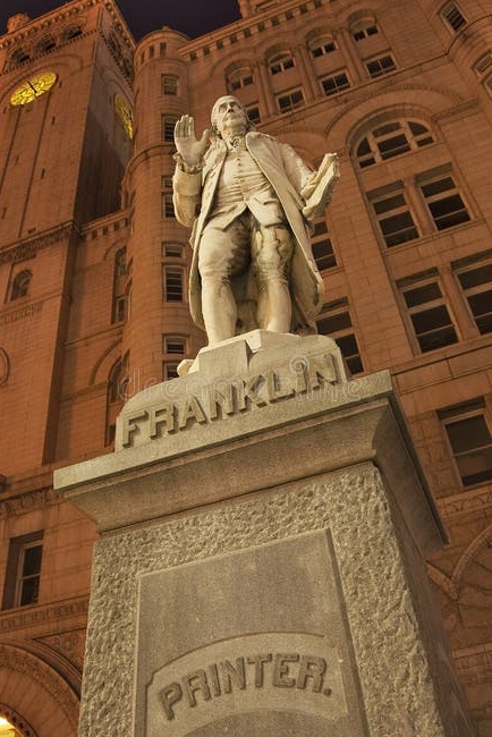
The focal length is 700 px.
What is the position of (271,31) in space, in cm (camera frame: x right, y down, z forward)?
(117, -1546, 3217)

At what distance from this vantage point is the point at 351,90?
26766 mm

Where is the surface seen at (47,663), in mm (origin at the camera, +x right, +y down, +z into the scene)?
(-4845, 7189, 16876)

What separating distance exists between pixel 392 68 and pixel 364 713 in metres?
28.5

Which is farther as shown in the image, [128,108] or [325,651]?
[128,108]

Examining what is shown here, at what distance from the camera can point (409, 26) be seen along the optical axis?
28245mm

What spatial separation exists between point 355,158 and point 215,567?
74.2 ft

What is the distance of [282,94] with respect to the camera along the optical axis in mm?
28853

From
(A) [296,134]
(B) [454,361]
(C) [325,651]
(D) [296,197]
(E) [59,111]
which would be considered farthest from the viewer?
(E) [59,111]

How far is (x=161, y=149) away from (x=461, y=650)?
21.7 m

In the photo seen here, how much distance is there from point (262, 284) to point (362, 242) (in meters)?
16.4

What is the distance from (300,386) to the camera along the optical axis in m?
4.11

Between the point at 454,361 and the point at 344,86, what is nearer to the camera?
the point at 454,361

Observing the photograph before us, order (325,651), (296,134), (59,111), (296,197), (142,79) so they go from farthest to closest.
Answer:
(59,111)
(142,79)
(296,134)
(296,197)
(325,651)

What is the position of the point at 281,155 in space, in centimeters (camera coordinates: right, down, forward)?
(33, -196, 646)

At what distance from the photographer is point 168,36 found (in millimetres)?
33648

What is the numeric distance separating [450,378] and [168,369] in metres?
8.34

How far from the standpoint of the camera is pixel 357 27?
30226mm

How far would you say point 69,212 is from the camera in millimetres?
31406

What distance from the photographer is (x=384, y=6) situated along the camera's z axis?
1182 inches

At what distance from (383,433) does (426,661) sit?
1.23 metres

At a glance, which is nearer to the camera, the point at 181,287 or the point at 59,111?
the point at 181,287

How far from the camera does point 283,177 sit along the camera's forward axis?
6.02m
